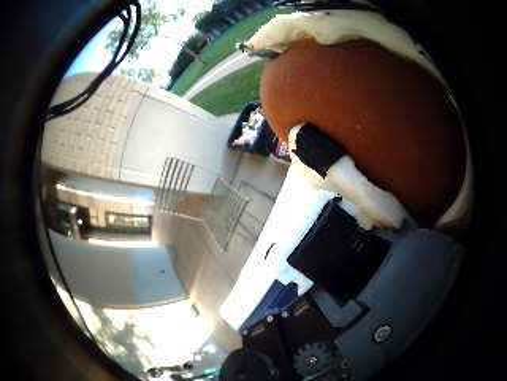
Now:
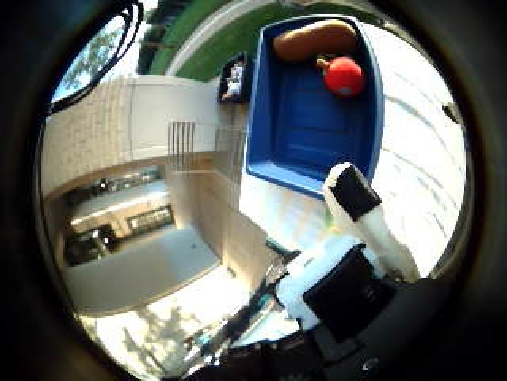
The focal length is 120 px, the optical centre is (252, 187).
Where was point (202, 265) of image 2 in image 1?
[166, 293]
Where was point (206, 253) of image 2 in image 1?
[174, 283]
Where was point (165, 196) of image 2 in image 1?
[150, 205]
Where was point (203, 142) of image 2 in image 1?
[199, 181]
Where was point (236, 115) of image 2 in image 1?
[242, 161]
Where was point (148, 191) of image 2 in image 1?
[135, 194]
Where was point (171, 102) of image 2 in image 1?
[177, 129]
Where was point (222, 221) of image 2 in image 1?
[198, 260]
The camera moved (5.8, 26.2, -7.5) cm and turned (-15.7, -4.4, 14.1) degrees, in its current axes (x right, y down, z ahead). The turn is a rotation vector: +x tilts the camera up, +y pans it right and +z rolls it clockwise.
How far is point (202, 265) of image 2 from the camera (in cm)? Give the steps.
In image 1: (166, 293)
Lens distortion: too large to triangulate
Depth by eye ≈ 266.4 cm
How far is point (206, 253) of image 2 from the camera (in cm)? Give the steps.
In image 1: (174, 283)
Lens distortion: too large to triangulate
Depth by eye ≈ 303.0 cm
